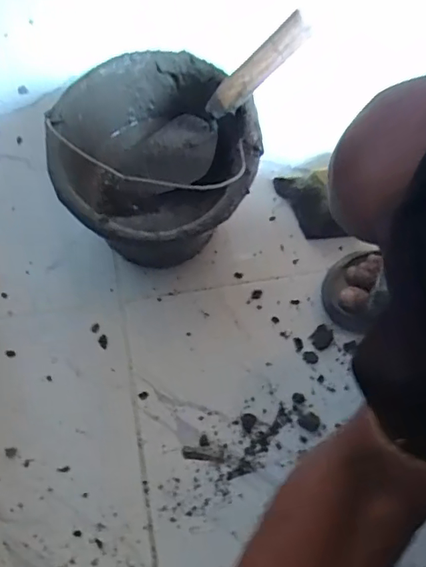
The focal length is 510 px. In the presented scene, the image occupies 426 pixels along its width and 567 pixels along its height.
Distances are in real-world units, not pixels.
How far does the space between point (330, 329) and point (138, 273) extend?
9.66 inches

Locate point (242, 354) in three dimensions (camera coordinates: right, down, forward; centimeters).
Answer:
(3.5, 8.5, 61.0)

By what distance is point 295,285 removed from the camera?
65.1cm

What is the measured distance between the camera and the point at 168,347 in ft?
1.993

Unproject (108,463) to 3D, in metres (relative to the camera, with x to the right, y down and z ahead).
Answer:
(-0.113, 0.196, 0.544)

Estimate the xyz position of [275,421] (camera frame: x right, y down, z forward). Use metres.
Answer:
(0.071, 0.157, 0.578)

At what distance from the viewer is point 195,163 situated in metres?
0.591

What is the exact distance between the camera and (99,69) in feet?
1.897

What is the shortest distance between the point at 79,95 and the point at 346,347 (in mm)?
427

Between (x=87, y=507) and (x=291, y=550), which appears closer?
(x=291, y=550)

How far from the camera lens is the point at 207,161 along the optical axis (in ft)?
1.923

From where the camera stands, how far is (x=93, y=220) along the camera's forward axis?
1.645 feet

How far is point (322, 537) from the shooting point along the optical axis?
317mm

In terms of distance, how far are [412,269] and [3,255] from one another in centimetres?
51.6

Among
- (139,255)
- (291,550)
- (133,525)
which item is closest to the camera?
(291,550)

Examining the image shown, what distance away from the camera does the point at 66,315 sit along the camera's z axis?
0.614 meters

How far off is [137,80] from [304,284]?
31.9 centimetres

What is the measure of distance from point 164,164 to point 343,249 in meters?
0.253

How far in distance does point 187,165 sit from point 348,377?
1.019 ft

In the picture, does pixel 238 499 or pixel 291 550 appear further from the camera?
pixel 238 499

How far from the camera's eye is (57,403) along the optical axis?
56.7cm

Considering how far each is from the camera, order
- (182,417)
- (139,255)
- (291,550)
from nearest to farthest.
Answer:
(291,550), (182,417), (139,255)
